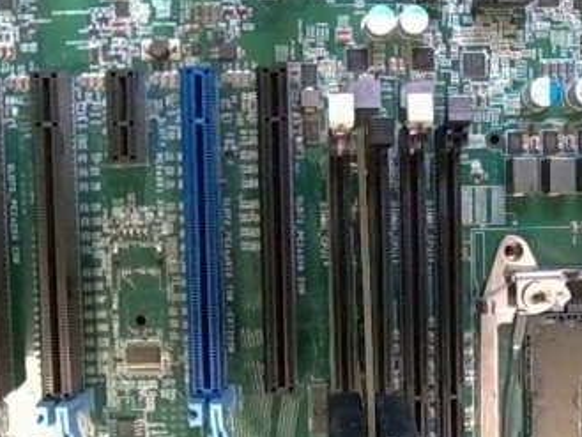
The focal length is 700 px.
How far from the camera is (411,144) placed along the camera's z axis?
191 millimetres

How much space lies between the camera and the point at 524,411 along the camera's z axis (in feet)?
0.657

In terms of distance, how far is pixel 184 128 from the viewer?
0.192 meters

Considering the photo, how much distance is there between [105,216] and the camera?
20.1 centimetres

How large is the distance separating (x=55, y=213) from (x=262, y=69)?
70mm

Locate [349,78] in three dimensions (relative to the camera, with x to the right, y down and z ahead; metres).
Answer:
(0.017, -0.040, 0.200)

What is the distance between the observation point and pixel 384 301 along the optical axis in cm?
19.7

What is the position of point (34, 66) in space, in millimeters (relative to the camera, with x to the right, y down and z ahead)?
(-73, -43, 200)

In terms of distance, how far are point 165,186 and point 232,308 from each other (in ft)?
0.131

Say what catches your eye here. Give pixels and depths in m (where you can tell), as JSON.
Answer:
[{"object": "ram", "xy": [370, 365]}, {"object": "motherboard", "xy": [138, 236], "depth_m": 0.202}]

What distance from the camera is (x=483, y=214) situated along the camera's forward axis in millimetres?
201

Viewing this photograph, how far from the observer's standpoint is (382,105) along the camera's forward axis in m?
0.199

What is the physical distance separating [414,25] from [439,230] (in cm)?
5.8

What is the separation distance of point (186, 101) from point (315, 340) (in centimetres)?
7.7

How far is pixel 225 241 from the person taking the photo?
20.1 cm
